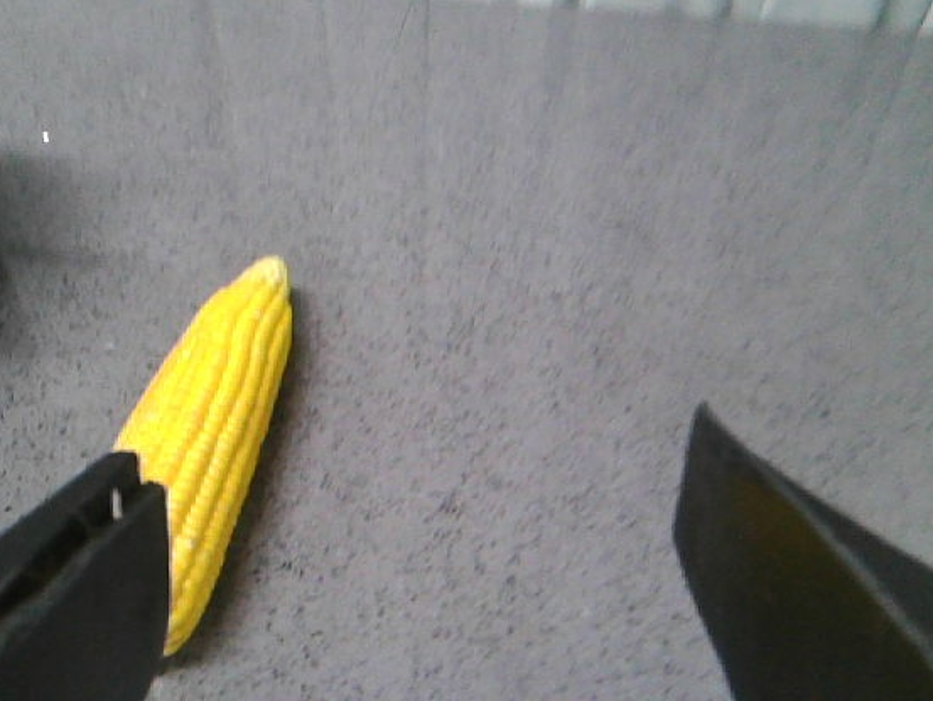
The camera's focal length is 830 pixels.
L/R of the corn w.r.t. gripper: Left.
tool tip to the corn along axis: 156 mm.
